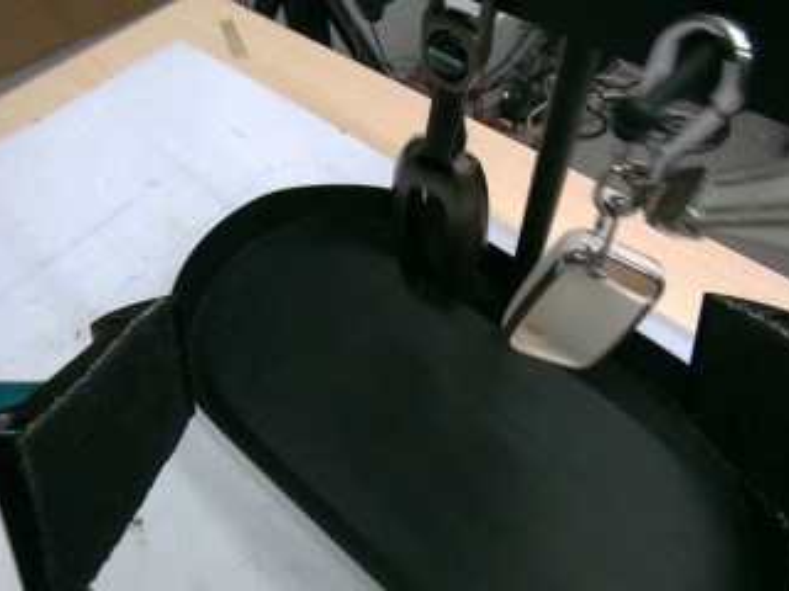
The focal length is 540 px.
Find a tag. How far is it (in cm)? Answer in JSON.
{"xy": [588, 294], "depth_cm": 17.0}
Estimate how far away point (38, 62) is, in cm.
153.7
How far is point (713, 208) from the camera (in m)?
0.124
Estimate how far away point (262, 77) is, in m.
0.441
